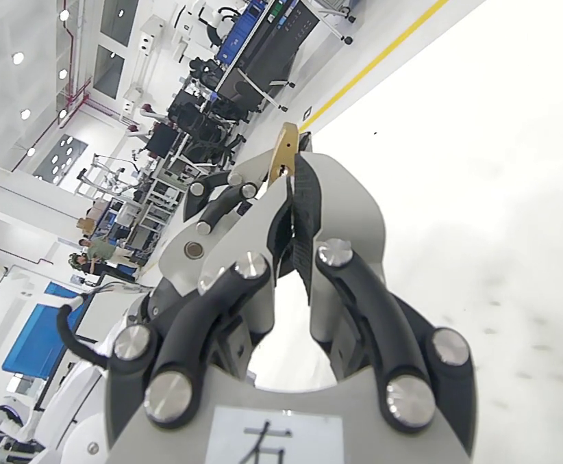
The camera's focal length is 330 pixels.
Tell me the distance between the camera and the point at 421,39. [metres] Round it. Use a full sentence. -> The depth of the point at 421,39 is 1.8 m.
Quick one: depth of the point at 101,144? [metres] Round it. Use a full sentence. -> In this image, the depth of the point at 101,144 is roughly 6.8 m.
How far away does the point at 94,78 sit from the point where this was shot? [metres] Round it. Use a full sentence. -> The point at 94,78 is at a depth of 6.6 m.
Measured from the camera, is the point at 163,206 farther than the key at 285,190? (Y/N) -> Y.
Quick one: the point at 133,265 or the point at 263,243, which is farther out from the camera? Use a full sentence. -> Depth comparison of the point at 263,243 and the point at 133,265: the farther is the point at 133,265.
